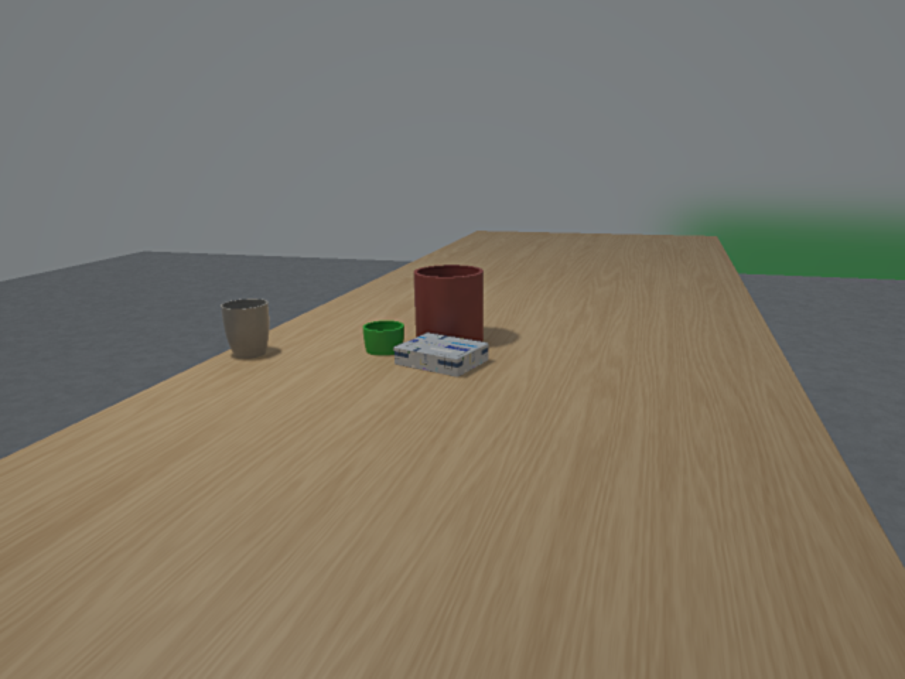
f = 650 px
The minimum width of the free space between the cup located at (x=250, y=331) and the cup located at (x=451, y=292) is 6.6 inches.
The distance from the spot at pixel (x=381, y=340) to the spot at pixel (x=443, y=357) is 3.7 inches.
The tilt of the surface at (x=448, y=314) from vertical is 0 deg.
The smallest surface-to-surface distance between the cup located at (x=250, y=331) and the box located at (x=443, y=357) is 6.0 inches.
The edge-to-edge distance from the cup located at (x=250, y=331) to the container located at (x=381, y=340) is 4.2 inches.
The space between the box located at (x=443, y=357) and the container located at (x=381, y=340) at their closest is 0.7 inches.
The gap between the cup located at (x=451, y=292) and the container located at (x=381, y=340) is 0.8 inches.
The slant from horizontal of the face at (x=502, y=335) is 0 deg.
